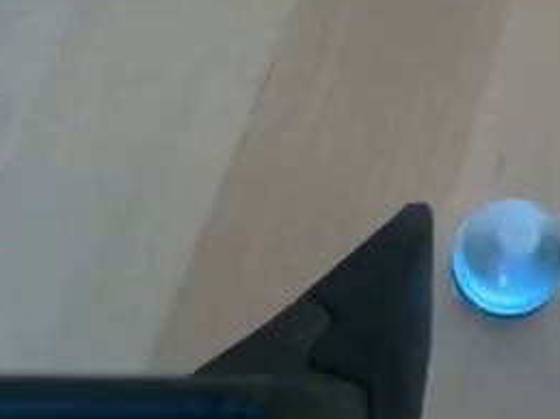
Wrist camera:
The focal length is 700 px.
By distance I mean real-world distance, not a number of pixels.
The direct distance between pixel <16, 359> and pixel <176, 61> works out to 7.0 cm.
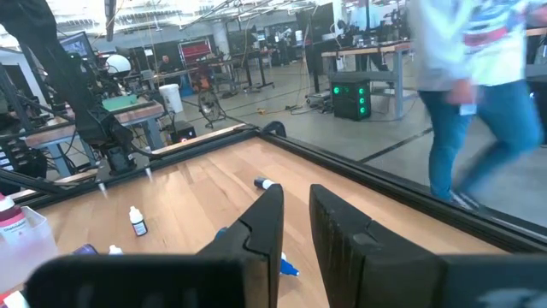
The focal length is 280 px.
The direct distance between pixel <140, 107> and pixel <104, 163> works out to 136.2 cm.
